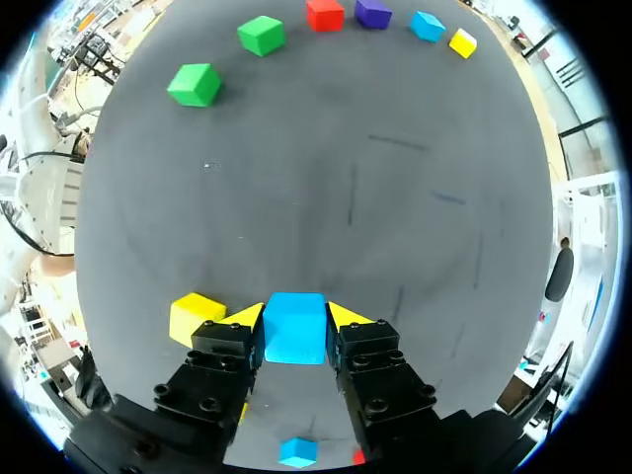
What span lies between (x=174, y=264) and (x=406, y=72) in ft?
0.862

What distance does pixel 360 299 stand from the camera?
13.6 centimetres

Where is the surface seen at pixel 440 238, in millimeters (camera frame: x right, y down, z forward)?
(105, 6, 134)

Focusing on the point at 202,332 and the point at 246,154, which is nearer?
the point at 202,332

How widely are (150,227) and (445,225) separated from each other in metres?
0.239

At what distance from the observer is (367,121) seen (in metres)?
0.136

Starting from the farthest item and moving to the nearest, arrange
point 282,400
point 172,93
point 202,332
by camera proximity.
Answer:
point 282,400 → point 172,93 → point 202,332

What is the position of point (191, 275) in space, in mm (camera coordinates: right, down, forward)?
(-86, 34, 142)

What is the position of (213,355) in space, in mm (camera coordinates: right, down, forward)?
(-34, 48, 64)

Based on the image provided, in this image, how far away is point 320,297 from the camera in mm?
105

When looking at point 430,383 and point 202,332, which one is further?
point 430,383

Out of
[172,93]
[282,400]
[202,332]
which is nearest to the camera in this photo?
[202,332]

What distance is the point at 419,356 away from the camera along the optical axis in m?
0.134

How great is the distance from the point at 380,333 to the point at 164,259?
0.530 ft

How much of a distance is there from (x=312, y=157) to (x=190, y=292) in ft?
0.452

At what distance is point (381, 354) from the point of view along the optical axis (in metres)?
0.066

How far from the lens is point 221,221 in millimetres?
140

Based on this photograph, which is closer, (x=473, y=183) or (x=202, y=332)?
(x=202, y=332)

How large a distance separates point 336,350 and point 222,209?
0.378ft

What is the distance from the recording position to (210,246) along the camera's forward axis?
14.1 centimetres

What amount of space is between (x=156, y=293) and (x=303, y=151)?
0.169 m

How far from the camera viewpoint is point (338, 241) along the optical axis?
137 mm

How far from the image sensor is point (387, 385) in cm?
5.0
